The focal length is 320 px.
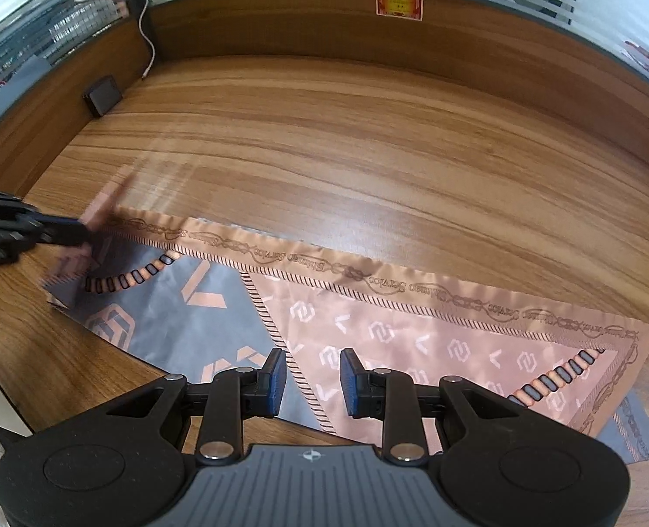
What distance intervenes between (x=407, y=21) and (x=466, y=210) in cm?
29.4

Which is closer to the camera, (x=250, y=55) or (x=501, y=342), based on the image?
(x=501, y=342)

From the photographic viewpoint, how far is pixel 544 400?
18.5 cm

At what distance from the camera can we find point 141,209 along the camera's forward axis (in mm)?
310

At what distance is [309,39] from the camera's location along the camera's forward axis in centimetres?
42.4

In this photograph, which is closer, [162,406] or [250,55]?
[162,406]

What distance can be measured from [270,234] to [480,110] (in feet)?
1.01

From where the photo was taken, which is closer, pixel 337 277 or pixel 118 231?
pixel 337 277

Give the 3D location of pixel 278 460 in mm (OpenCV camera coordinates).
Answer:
(-8, 36, 52)

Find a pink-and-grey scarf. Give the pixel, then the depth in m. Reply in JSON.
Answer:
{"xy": [409, 326], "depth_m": 0.225}

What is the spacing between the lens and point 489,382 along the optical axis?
0.650 feet

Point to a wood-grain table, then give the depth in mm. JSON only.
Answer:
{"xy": [364, 130], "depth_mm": 334}

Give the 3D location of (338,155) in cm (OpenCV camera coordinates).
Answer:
(1.4, -10.8, 31.6)

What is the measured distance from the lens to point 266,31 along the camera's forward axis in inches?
16.98

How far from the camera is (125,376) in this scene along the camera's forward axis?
22.2 cm

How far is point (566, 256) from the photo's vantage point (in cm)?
24.0

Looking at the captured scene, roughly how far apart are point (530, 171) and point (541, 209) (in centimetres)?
5.5

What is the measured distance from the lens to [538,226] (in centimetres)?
25.8

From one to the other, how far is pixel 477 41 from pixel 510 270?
32.0 centimetres
